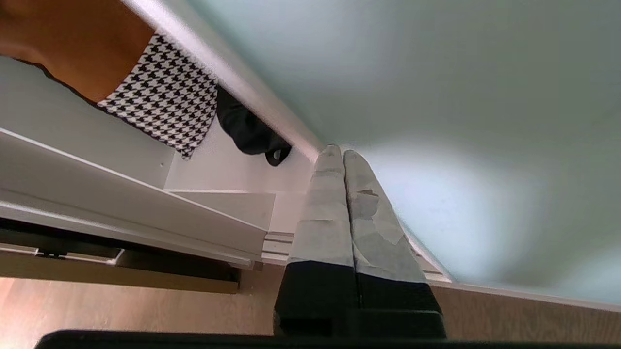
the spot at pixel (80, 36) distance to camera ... 20 inches
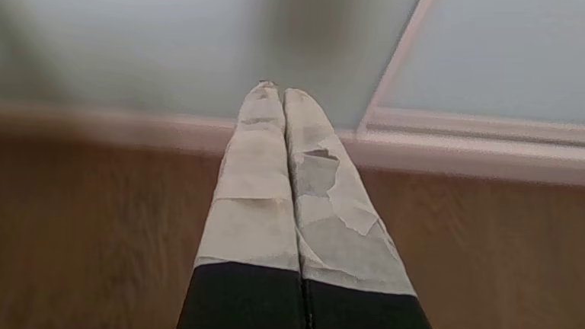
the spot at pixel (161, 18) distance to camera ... 19 inches
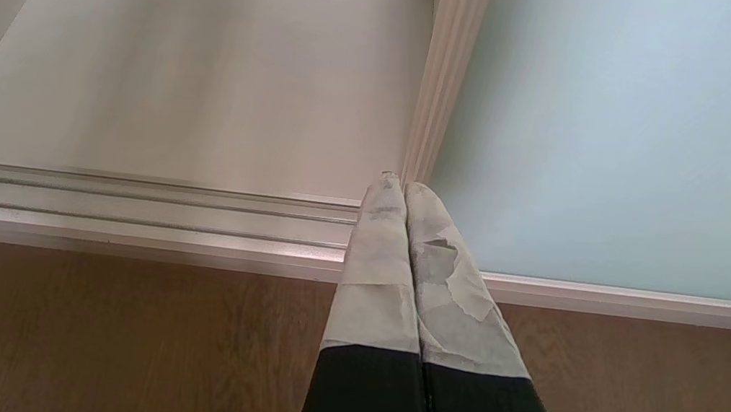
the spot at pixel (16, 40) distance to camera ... 31 inches
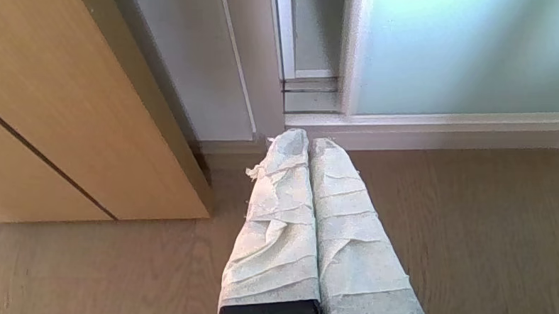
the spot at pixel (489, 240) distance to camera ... 28 inches
